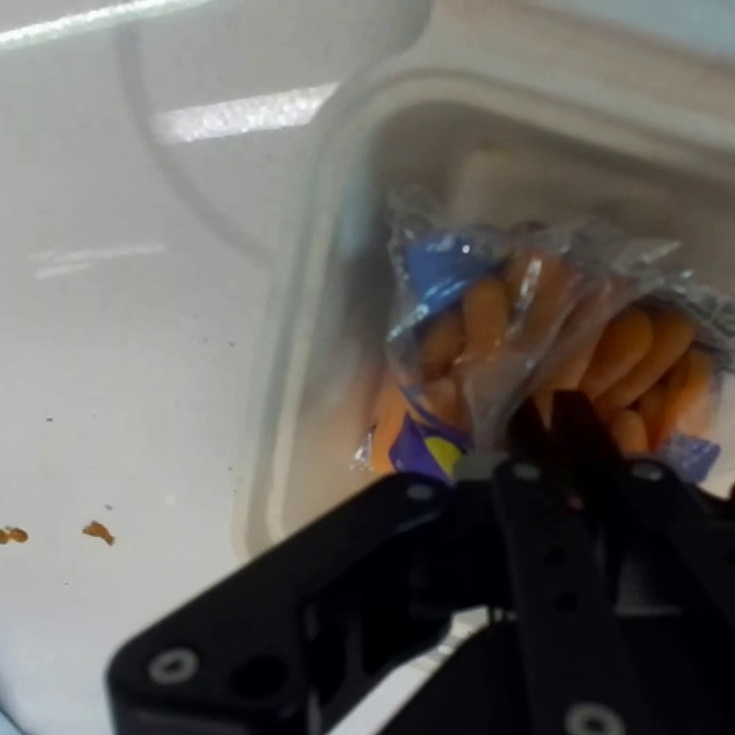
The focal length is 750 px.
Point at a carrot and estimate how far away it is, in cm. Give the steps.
Location: (671, 325)
Edge pixels: (622, 406), (682, 314)
Span in pixels = sqrt((682 - 622)**2 + (406 - 314)**2) = 110 px
Actual span ~ 2.5 cm
Distance = focal length * actual span / span in pixels = 750 * 2.5 / 110 = 17.0 cm
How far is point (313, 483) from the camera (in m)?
0.25
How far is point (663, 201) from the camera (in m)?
0.17
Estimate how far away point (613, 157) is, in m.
0.17
